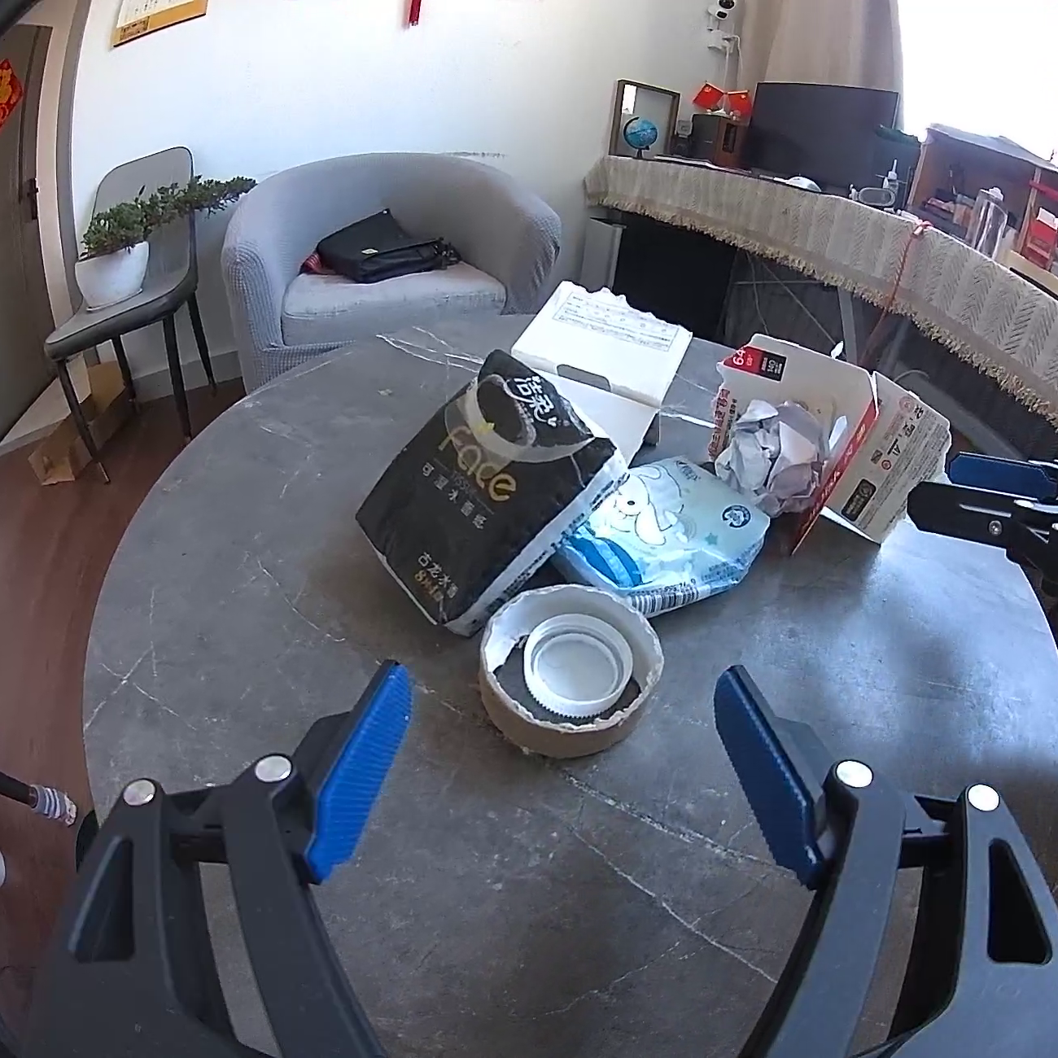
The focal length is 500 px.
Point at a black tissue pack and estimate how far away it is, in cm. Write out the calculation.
Pixel: (483, 488)
Edges: (399, 586), (569, 401)
Span in pixels = sqrt((569 - 399)**2 + (586 - 401)**2) = 251 px
True span ~ 7.5 cm
Distance = focal length * true span / span in pixels = 500 * 7.5 / 251 = 14.9 cm
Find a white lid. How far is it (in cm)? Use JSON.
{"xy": [576, 662], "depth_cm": 14.8}
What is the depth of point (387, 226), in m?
1.097
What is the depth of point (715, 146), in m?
1.223
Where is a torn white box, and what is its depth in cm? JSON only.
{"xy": [605, 358], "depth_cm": 21.7}
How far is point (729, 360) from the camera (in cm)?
19.9
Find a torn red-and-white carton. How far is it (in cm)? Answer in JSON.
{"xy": [882, 471], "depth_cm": 19.3}
